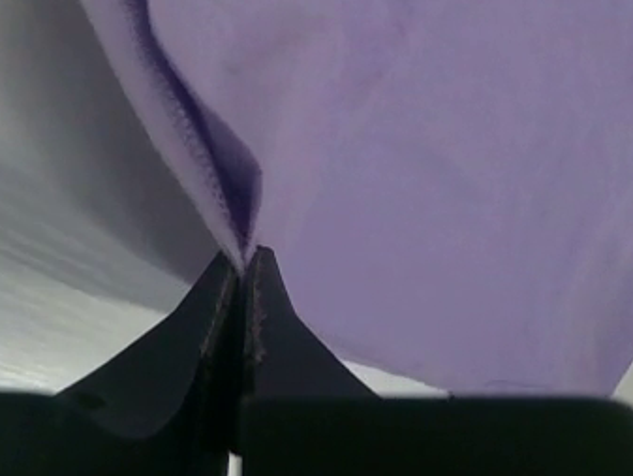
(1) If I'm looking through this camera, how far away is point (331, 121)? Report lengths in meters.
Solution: Around 0.299 m.
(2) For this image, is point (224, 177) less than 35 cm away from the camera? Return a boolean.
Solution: True
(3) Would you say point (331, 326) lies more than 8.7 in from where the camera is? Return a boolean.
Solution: True
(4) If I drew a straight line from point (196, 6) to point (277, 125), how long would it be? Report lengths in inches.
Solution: My estimate is 2.2 in.
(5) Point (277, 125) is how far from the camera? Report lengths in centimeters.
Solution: That's 26.8 cm.
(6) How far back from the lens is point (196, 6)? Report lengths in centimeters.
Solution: I'd say 23.1 cm.
